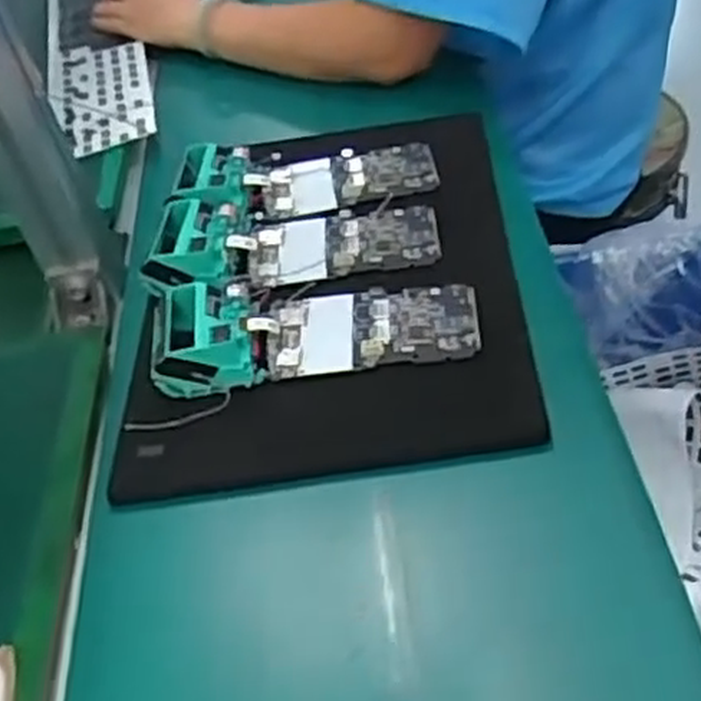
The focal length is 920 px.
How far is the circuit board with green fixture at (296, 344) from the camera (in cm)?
57.7
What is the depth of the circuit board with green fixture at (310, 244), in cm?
64.5
